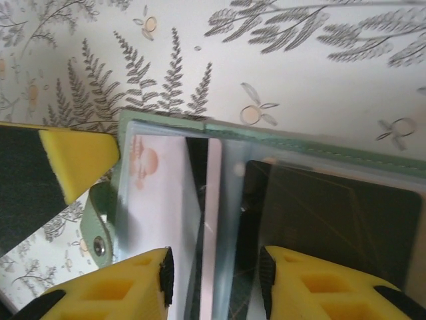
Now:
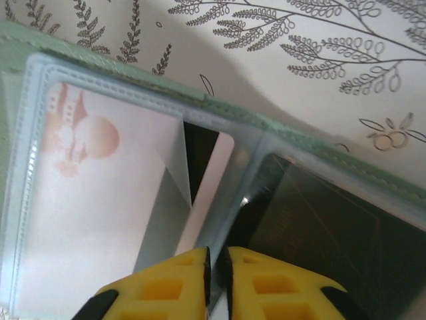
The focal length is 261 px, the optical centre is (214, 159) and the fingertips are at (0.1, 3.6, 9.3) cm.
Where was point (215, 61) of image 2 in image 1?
[254, 67]
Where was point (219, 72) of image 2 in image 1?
[260, 76]
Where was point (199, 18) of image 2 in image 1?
[234, 33]
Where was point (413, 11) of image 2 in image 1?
out of view
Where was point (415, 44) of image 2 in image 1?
out of view
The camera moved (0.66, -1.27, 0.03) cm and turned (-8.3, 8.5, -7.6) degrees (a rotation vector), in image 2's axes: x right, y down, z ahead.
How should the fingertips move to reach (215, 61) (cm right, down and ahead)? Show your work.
Match in image 1: (254, 67)
Lens distortion: small
With the camera's turn undone = (254, 67) rotated by (8.3, -8.5, 7.6) degrees = (231, 28)
Disparity in y = 28 - 61 = -33 px
Pixels from centre = 28 - 159 = -131 px
Depth = (focal length * move down - pixels from centre * move ahead) / disparity = (261 * (-1.27) - (-131) * 0.03) / (-33) = (-331.47 - (-3.93)) / (-33) = -327.54 / (-33) = 9.9 cm
Right of the camera = (x - centre x) * depth / focal length = (215 - 214) * 9.9 / 261 = 0.0 cm
Down from the camera = (y - centre y) * depth / focal length = (61 - 159) * 9.9 / 261 = -3.7 cm
From the fingertips = (right, down, depth) - fingertips = (0.0, -3.7, 9.9) - (0.1, 3.6, 9.3) = (-0.1, -7.3, 0.6) cm
Would closing now pinch that exact spot? no
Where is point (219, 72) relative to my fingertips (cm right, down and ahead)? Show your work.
Match in image 1: (260, 76)
Lens distortion: small
With the camera's turn undone = (260, 76) rotated by (8.3, -8.5, 7.6) degrees = (236, 39)
Disparity in y = 39 - 72 = -33 px
Pixels from centre = 39 - 159 = -120 px
Depth = (focal length * move down - pixels from centre * move ahead) / disparity = (261 * (-1.27) - (-120) * 0.03) / (-33) = (-331.47 - (-3.6)) / (-33) = -327.87 / (-33) = 9.9 cm
Right of the camera = (x - centre x) * depth / focal length = (219 - 214) * 9.9 / 261 = 0.2 cm
Down from the camera = (y - centre y) * depth / focal length = (72 - 159) * 9.9 / 261 = -3.3 cm
From the fingertips = (right, down, depth) - fingertips = (0.2, -3.3, 9.9) - (0.1, 3.6, 9.3) = (0.1, -6.9, 0.6) cm
Would closing now pinch that exact spot? no
